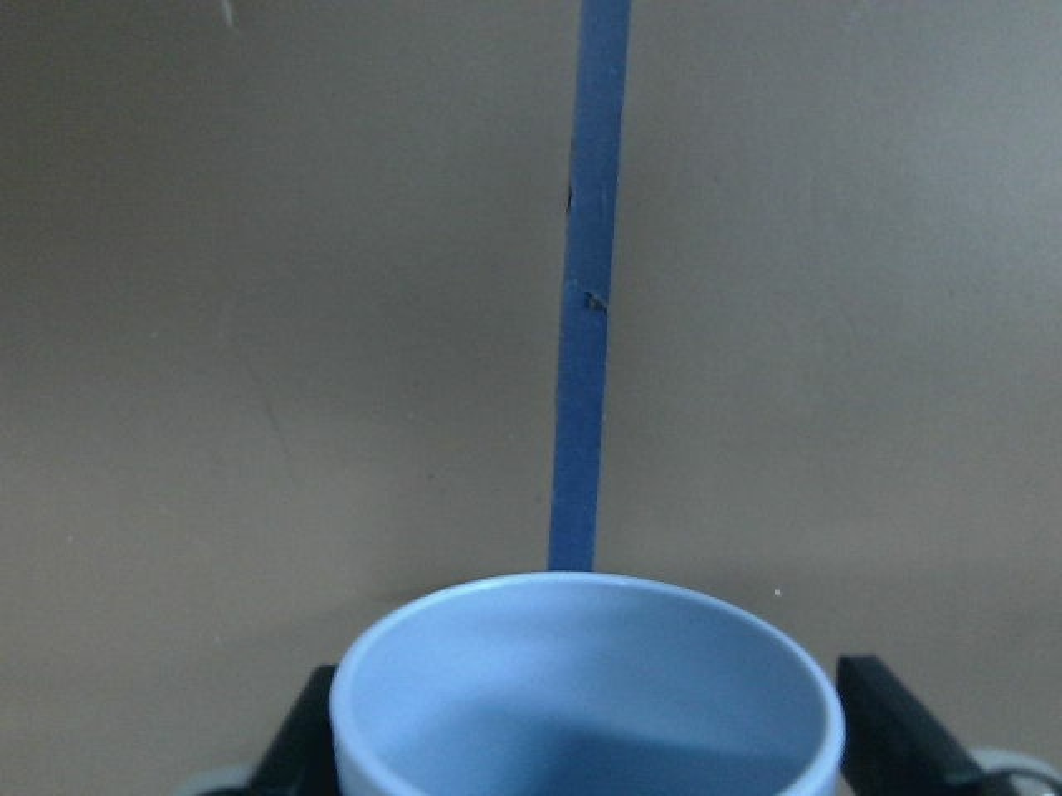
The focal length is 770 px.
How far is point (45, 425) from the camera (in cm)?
15.6
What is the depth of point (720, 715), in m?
0.146
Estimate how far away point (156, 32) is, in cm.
15.3
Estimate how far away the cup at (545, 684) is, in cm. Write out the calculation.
Actual size ≈ 9.5 cm
Opposite edges: (334, 684), (830, 684)
Apparent size = 830 − 334 = 496 px
Depth = focal length × actual size ÷ apparent size = 770 × 9.5 ÷ 496 = 14.7 cm
